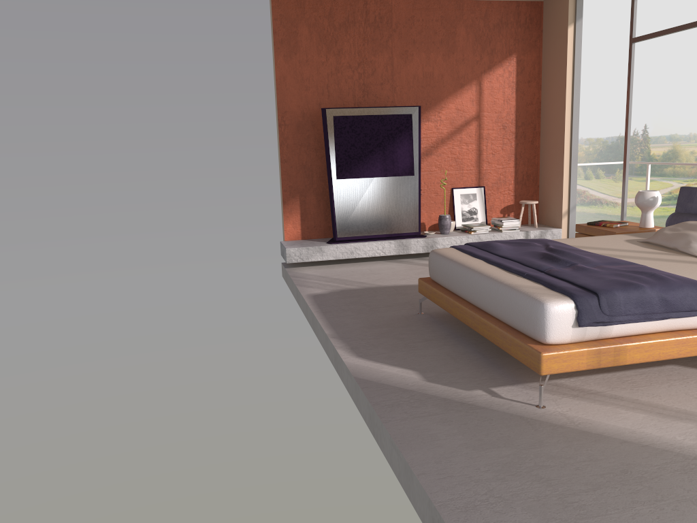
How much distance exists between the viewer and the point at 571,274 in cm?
365

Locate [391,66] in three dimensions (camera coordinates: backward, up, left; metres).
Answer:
(-7.46, 2.41, -0.53)

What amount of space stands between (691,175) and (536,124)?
16.8m

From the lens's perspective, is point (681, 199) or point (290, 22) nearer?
point (681, 199)

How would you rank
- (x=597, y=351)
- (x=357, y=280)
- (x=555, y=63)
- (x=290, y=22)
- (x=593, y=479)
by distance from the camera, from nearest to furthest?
(x=593, y=479) → (x=597, y=351) → (x=357, y=280) → (x=290, y=22) → (x=555, y=63)

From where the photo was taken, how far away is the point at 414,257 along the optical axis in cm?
760

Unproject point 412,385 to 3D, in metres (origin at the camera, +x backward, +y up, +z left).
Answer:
(-3.60, -0.74, -0.38)

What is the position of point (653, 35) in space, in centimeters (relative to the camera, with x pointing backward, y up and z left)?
(-609, 228, -308)

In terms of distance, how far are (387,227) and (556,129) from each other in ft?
8.33

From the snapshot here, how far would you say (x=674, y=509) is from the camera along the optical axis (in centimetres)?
232

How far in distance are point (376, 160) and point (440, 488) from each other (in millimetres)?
5148

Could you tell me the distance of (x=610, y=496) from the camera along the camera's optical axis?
2416mm

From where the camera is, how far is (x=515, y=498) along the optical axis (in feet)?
7.97

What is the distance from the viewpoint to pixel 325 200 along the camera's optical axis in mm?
7581

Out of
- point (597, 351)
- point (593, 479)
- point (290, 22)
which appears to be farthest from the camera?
point (290, 22)

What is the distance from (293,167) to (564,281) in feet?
14.8

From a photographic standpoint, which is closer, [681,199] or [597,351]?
[597,351]

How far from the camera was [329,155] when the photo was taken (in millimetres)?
7077

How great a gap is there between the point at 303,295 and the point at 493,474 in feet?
11.4

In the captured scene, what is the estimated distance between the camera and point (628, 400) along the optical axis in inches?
129

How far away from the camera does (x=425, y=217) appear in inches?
311

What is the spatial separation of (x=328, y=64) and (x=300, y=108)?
629 millimetres

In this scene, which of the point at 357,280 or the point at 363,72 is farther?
the point at 363,72
